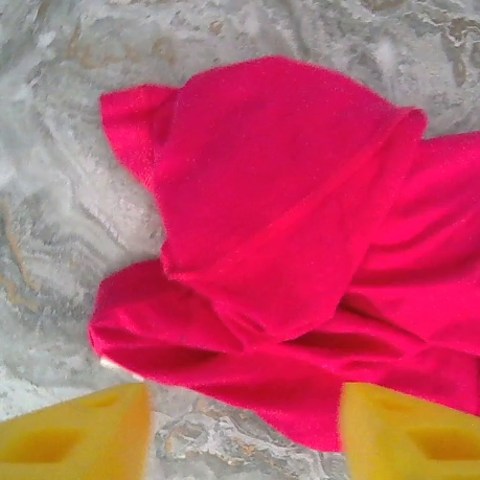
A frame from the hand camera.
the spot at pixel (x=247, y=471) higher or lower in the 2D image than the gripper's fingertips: lower
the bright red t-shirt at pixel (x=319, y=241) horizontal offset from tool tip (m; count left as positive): -0.03
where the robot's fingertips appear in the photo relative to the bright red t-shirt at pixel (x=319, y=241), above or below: below
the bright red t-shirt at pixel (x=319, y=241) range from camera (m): 0.19
